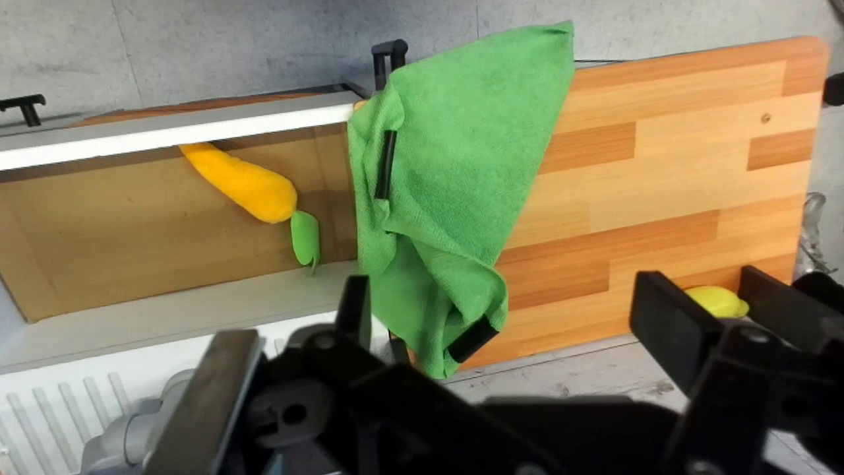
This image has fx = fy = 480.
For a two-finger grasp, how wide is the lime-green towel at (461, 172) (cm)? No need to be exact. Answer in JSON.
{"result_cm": 14}
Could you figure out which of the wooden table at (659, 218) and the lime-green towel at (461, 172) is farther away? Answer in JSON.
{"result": "wooden table"}
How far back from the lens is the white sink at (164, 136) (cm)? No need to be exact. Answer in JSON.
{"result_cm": 35}
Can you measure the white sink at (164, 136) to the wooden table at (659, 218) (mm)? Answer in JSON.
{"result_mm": 404}
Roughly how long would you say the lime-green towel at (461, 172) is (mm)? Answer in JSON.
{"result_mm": 242}
